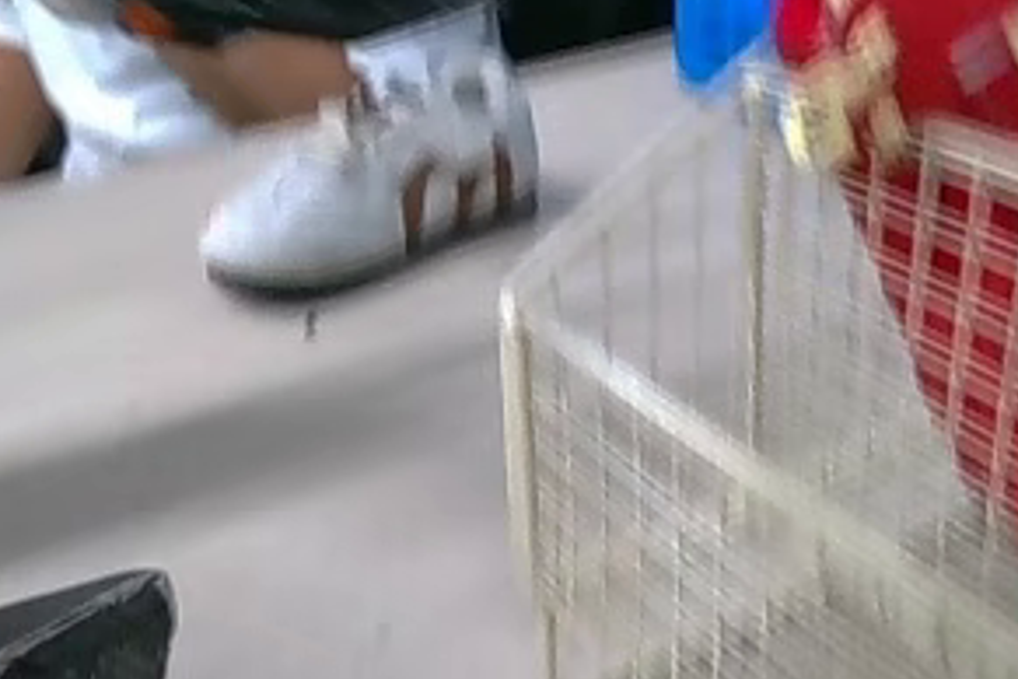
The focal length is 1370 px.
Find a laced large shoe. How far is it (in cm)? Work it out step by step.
Location: (407, 173)
Edges: (202, 247), (531, 117)
Size in the image = √((531 - 202)² + (247 - 117)²) = 354 px
Actual size ≈ 14.3 cm
Distance = focal length × actual size / size in the image = 1370 × 14.3 / 354 = 55.3 cm
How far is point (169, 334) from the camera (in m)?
0.522
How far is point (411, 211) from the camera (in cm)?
54.2
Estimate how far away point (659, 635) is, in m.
0.349
